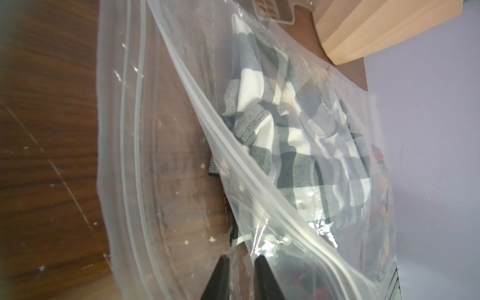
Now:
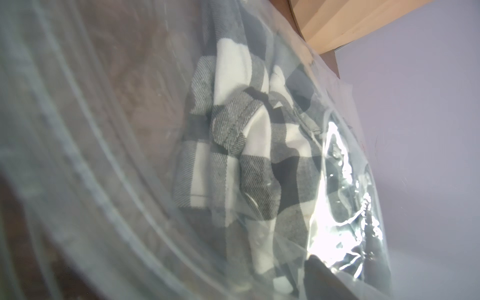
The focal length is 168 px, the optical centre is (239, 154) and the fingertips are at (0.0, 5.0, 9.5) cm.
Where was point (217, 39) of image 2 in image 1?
[241, 69]
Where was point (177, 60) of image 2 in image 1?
[215, 81]
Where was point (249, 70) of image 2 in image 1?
[261, 88]
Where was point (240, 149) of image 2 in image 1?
[252, 142]
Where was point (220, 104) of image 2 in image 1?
[241, 111]
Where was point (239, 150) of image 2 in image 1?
[250, 142]
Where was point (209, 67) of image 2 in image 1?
[236, 87]
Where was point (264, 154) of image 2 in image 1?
[267, 147]
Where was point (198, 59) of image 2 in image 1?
[228, 81]
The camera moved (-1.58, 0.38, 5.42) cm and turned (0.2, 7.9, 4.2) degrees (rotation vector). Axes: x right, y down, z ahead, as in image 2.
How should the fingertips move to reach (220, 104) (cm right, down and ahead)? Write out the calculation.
In image 1: (241, 111)
Lens distortion: small
Corrected for the turn = (241, 111) rotated by (-0.2, -7.9, -4.2) degrees = (215, 112)
Disparity in y = 112 - 104 = 8 px, too small to triangulate
Depth by eye ≈ 11.1 cm
Right of the camera ≈ -1.3 cm
Down from the camera ≈ -3.1 cm
From the fingertips = (right, down, depth) - fingertips = (-1.3, -3.1, 11.1) - (0.0, 5.0, 9.5) = (-1.3, -8.1, 1.6) cm
Between the fingers? no
